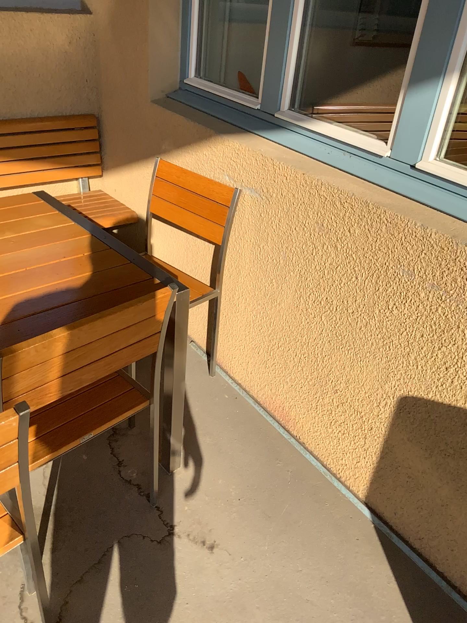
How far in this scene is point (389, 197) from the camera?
1456 millimetres

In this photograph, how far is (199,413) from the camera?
211 cm

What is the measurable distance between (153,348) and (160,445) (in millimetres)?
510

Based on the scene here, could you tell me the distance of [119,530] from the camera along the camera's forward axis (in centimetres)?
162

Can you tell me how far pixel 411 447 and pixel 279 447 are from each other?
0.57 metres

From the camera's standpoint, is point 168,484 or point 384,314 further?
point 168,484

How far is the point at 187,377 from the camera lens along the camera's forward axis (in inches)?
91.3

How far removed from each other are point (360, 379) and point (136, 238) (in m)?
1.49

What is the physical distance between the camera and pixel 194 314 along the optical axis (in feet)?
8.07

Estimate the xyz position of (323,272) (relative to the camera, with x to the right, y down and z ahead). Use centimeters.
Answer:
(29, -12, 167)

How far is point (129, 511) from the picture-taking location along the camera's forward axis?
1682 millimetres

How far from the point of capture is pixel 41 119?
8.40 ft

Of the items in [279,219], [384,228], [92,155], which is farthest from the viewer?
[92,155]

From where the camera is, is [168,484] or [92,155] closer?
[168,484]

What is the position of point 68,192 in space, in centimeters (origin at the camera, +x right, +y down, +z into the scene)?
(-86, -60, 267)

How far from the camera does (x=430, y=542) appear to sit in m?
1.59

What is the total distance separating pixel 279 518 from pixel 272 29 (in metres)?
1.64

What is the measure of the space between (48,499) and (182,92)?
168cm

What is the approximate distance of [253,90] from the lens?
8.69 ft

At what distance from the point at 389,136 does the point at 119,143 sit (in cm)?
152

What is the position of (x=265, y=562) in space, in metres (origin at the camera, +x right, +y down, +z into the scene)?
(0.09, 0.76, 1.57)

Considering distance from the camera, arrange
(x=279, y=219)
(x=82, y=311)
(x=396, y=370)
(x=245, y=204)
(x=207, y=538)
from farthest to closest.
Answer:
(x=245, y=204) → (x=279, y=219) → (x=207, y=538) → (x=396, y=370) → (x=82, y=311)

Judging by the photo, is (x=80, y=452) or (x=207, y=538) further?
(x=80, y=452)
